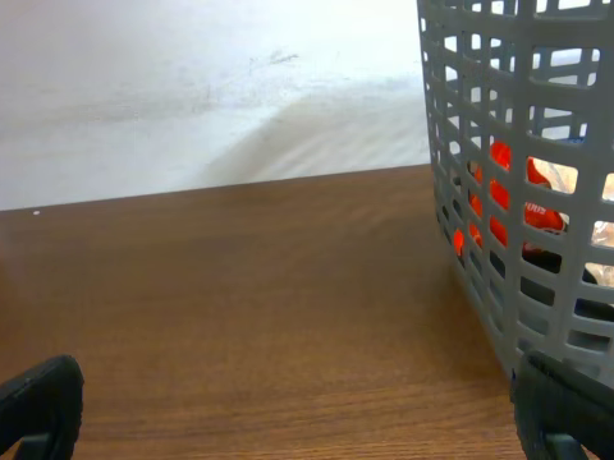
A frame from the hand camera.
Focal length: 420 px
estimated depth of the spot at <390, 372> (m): 0.30
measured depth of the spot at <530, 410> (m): 0.08
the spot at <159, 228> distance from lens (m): 0.55
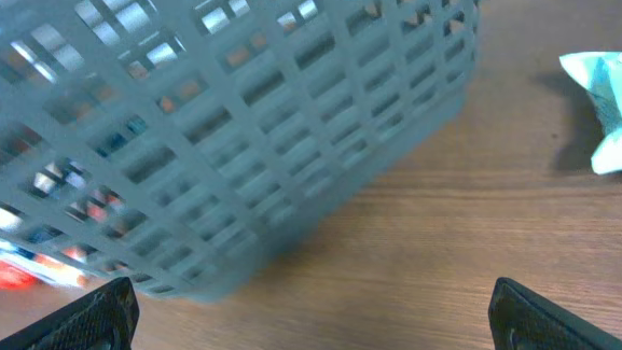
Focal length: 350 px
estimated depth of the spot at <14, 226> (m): 0.17
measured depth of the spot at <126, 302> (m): 0.09
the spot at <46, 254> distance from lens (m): 0.19
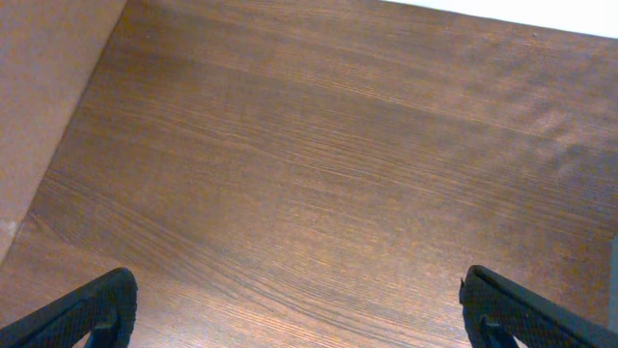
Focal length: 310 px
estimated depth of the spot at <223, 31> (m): 0.45
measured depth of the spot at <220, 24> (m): 0.45
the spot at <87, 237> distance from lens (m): 0.39
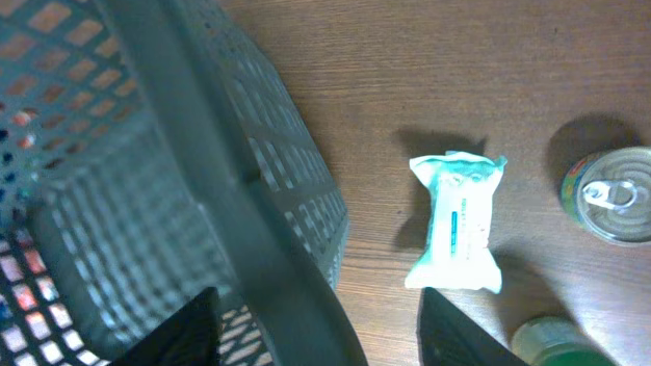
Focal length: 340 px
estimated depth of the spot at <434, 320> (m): 0.08
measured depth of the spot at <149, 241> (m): 0.37
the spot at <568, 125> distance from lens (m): 0.30
